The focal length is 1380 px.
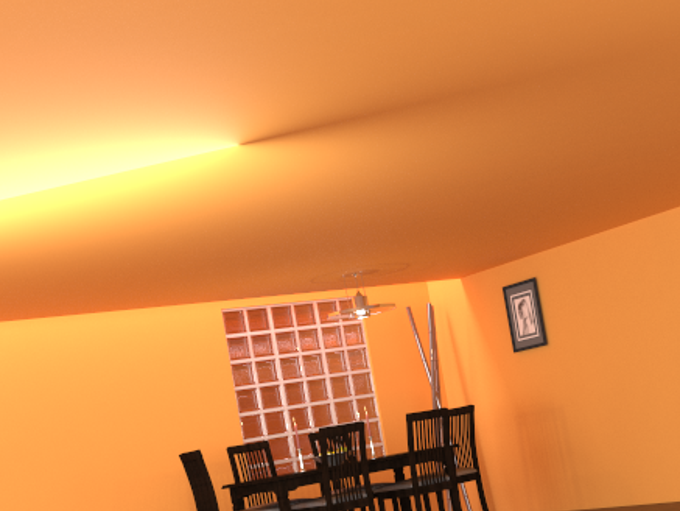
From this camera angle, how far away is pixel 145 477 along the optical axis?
347 inches

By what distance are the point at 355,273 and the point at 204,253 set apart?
1886mm

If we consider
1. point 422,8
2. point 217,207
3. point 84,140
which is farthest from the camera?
point 217,207

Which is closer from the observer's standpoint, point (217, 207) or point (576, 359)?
point (217, 207)

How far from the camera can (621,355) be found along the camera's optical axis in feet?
27.6

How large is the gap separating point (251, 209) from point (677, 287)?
3.16 metres

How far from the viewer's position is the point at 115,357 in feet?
29.2

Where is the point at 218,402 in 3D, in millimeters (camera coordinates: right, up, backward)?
(-789, -967, -9165)

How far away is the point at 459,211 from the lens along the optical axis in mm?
6795

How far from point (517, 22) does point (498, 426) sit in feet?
20.1

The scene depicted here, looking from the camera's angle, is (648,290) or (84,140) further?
(648,290)

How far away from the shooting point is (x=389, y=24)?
3602mm

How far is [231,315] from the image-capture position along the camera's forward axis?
9.37 metres

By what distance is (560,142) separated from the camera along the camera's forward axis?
5482 mm

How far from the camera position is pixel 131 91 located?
387cm

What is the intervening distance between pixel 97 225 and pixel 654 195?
3106 mm

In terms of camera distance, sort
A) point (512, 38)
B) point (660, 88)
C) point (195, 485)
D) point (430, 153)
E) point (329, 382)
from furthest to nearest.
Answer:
1. point (329, 382)
2. point (195, 485)
3. point (430, 153)
4. point (660, 88)
5. point (512, 38)

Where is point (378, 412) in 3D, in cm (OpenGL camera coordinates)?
(27, -111, -978)

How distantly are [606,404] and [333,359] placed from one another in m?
2.06

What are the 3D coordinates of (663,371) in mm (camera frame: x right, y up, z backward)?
(1937, -690, -8111)

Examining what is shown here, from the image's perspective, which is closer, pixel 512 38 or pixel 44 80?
pixel 44 80

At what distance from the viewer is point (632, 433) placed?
838 centimetres

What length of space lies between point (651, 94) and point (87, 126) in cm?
196
